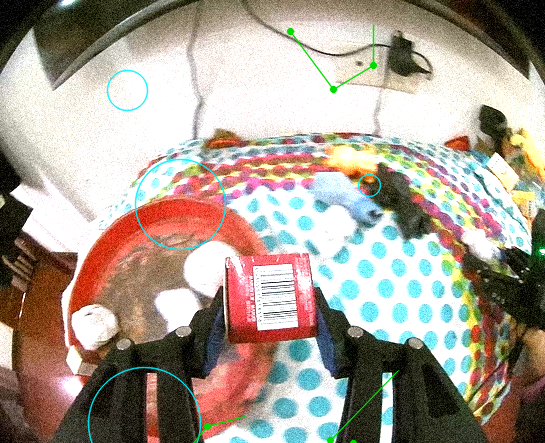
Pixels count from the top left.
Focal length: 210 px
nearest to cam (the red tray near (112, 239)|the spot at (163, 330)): spot at (163, 330)
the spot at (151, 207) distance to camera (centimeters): 28
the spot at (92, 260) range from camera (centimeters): 25
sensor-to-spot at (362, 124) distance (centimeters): 35
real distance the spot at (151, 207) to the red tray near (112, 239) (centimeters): 9
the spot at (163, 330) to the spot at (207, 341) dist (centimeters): 19
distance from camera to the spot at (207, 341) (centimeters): 7
